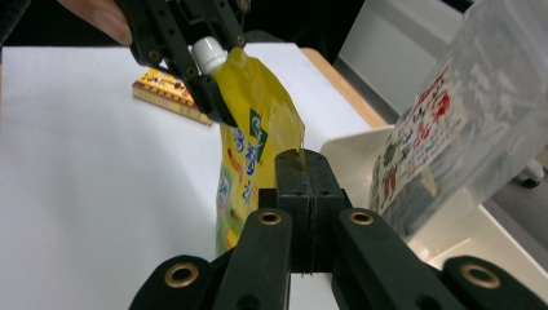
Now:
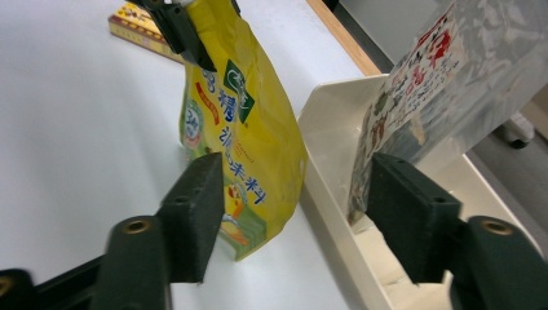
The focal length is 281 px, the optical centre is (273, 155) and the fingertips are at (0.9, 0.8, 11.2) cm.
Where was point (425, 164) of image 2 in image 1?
[442, 215]
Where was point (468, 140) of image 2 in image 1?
[481, 192]
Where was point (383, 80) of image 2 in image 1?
[389, 132]
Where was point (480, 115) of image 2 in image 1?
[488, 170]
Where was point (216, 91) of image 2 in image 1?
[244, 148]
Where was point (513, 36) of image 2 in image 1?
[507, 102]
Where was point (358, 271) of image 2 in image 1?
out of view
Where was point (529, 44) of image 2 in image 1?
[523, 110]
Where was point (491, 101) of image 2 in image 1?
[497, 158]
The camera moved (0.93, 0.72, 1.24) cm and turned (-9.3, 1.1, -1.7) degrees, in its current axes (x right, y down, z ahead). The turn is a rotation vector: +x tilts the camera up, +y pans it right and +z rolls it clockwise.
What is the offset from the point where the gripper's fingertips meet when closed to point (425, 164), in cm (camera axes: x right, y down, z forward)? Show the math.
In image 1: (442, 215)
Lens distortion: small
Without the rotation = (442, 215) rotated by (9.3, -1.1, 1.7) degrees = (430, 173)
Disparity in y = 173 - 164 = 9 px, too small to triangulate
Depth by eye ≈ 17.3 cm
Right of the camera = (x - centre x) × depth / focal length = (425 - 273) × 17.3 / 281 = 9.4 cm
Down from the camera = (y - centre y) × depth / focal length = (164 - 155) × 17.3 / 281 = 0.6 cm
Offset = (right, down, depth) - fingertips = (9.4, 0.6, 17.3) - (0.9, 0.8, 11.2) = (8.5, -0.2, 6.1) cm
Between the fingers? no
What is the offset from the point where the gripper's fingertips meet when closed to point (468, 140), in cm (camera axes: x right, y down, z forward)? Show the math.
In image 1: (481, 192)
Lens distortion: small, but the parallax is too slight for a reliable depth
Depth by eye ≈ 14.4 cm
Right of the camera = (x - centre x) × depth / focal length = (468 - 273) × 14.4 / 281 = 10.0 cm
Down from the camera = (y - centre y) × depth / focal length = (140 - 155) × 14.4 / 281 = -0.8 cm
Offset = (right, down, depth) - fingertips = (10.0, -0.8, 14.4) - (0.9, 0.8, 11.2) = (9.1, -1.6, 3.2) cm
Between the fingers? no
